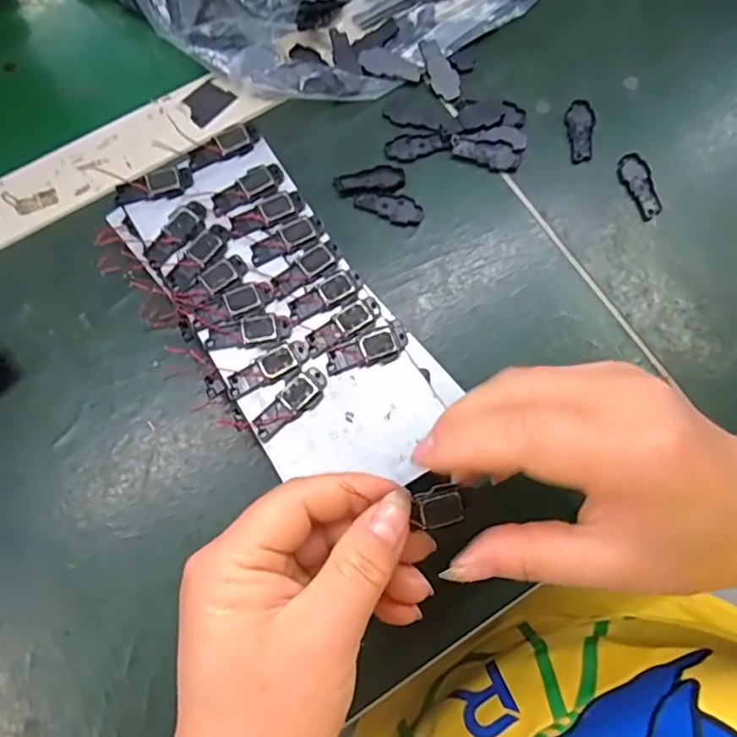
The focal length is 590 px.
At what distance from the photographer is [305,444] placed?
26.3 cm

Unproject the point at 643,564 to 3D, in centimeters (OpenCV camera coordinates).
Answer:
(8.7, 6.2, 18.6)

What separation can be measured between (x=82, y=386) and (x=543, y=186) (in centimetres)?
27.0

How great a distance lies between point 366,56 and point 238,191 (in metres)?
0.125

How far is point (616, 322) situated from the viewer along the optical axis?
309mm

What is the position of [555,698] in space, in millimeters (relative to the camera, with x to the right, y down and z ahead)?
(91, 161, 287)

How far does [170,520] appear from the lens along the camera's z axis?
277 mm

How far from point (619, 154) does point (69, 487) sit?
1.130 feet

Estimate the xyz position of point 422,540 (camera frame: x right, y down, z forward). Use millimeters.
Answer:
(20, 64, 220)

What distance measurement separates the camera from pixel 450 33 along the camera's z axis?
35.3cm

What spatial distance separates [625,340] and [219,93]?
10.64 inches

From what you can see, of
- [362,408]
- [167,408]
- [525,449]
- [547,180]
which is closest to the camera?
[525,449]

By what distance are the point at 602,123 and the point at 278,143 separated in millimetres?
188

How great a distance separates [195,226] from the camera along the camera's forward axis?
289 mm

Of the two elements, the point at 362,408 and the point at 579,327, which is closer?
the point at 362,408

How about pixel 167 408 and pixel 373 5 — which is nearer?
pixel 167 408

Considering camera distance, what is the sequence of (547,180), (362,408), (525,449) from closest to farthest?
(525,449)
(362,408)
(547,180)

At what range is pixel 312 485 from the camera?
0.206m

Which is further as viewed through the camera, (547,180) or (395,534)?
(547,180)

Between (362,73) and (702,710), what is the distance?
34.9 centimetres

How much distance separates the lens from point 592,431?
0.178 m

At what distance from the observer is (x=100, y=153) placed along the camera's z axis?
0.334 meters

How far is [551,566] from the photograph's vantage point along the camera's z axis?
198mm
